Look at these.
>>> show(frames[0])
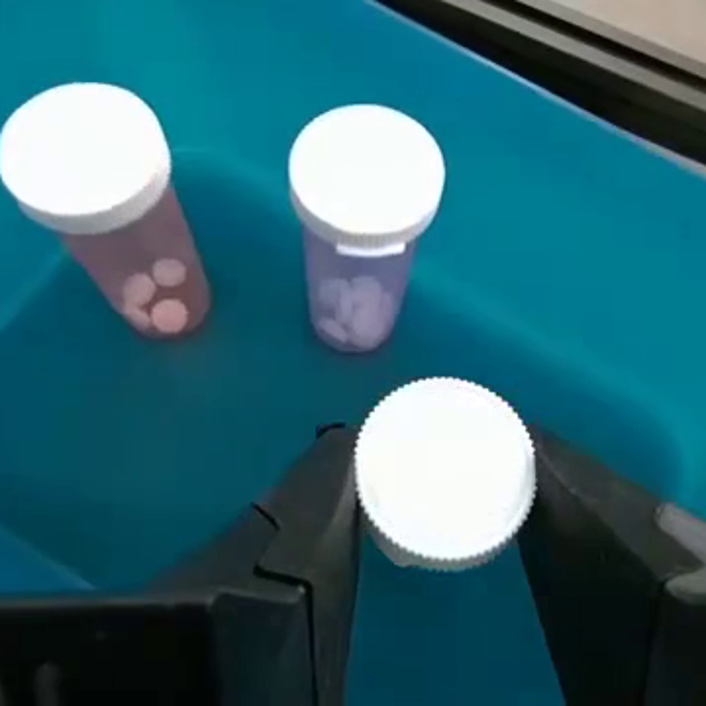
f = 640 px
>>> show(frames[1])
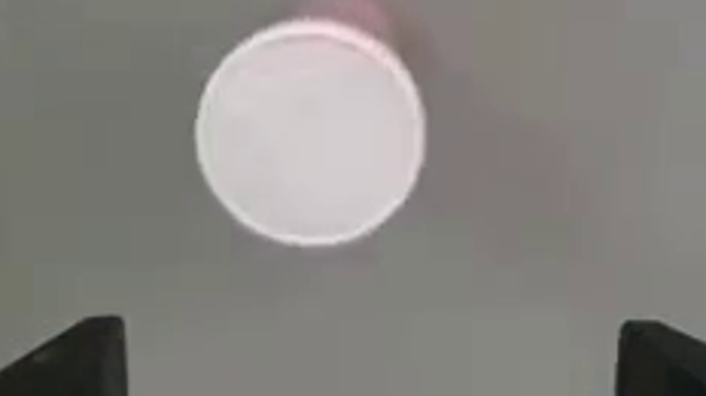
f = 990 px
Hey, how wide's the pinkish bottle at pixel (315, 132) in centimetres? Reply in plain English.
Side to side, the width of the pinkish bottle at pixel (315, 132) is about 3.0 centimeters.
